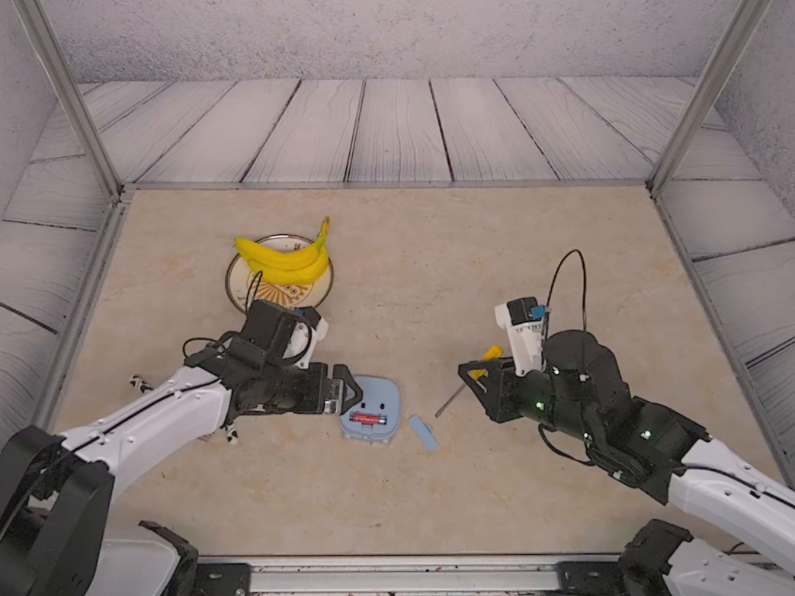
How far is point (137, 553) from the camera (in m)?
0.57
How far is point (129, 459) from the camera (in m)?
0.48
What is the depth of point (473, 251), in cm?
112.9
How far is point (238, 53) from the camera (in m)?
1.04
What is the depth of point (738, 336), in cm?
101.9
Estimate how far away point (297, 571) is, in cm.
77.4
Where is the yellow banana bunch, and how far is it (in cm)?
(296, 267), 104.1 cm
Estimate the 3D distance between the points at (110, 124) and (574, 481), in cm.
104.2
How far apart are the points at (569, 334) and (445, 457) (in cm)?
34.7
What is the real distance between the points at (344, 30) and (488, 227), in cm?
47.7
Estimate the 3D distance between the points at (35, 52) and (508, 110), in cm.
86.7
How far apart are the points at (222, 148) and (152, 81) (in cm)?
19.2
